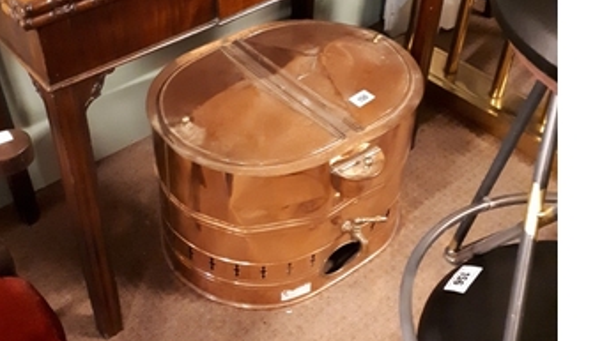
- If I'm looking through this camera, how far away is the dark wooden furniture leg @ [84, 193]? Answer in m.
= 1.9
- i wonder if the dark wooden furniture leg @ [84, 193] is wider than 0.04 meters
Answer yes or no.
= yes
